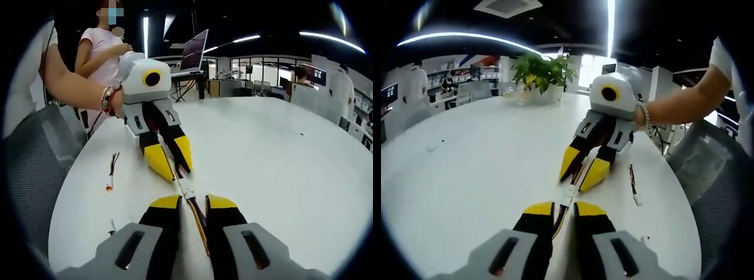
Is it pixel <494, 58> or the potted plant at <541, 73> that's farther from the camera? Pixel <494, 58> lies farther out.
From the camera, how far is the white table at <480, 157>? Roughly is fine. Maybe 0.2 m.
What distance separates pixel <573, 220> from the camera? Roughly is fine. Close to 0.1 m.
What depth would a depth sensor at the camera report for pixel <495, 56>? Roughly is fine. 4.3 m.
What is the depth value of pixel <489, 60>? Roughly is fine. 4.1 m from the camera.
